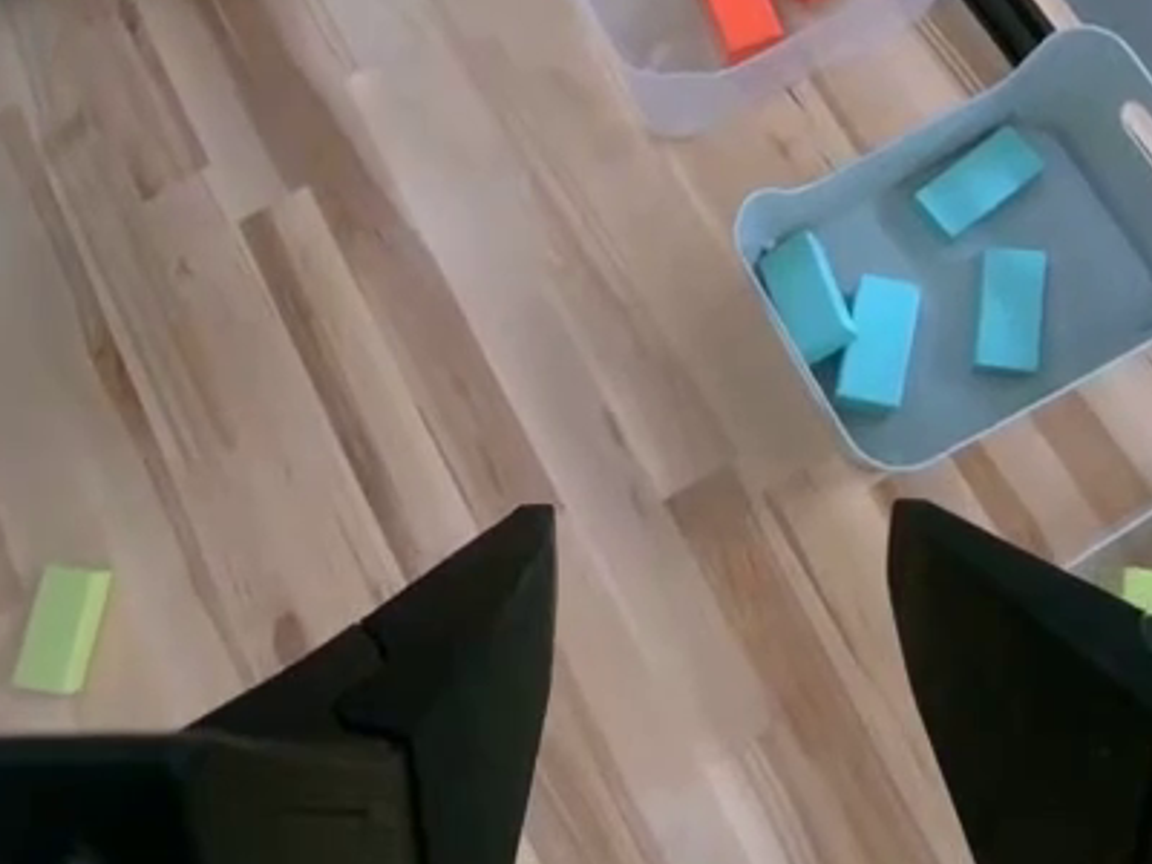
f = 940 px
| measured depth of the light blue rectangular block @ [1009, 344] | 18in |
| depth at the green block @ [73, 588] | 18in |
